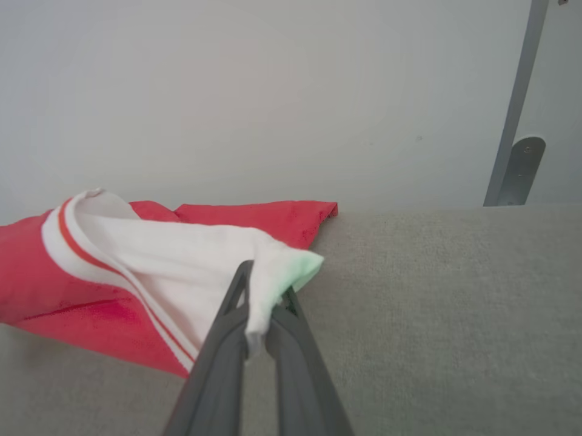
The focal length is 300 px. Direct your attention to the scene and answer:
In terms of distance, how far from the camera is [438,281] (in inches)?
9.59

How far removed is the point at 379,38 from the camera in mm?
371

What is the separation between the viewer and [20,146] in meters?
0.556

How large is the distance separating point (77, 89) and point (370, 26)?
46.3 centimetres

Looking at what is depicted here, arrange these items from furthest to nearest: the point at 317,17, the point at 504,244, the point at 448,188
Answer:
the point at 448,188
the point at 317,17
the point at 504,244

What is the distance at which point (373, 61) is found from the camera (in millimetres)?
392

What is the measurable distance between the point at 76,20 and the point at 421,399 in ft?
1.869

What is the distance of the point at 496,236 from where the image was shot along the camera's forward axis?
0.265 meters

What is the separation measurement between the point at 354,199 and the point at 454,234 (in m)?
0.307

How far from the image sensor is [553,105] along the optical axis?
0.448m

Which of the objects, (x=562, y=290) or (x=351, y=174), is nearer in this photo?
(x=562, y=290)

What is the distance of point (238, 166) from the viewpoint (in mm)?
559

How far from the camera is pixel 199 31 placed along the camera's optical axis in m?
0.383

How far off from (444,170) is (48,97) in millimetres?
682

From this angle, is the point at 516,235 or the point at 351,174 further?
the point at 351,174

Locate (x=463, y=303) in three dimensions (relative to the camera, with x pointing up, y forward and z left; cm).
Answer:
(-6.1, 22.8, -12.2)

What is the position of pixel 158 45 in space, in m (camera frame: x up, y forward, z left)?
(0.242, 0.401, 0.184)

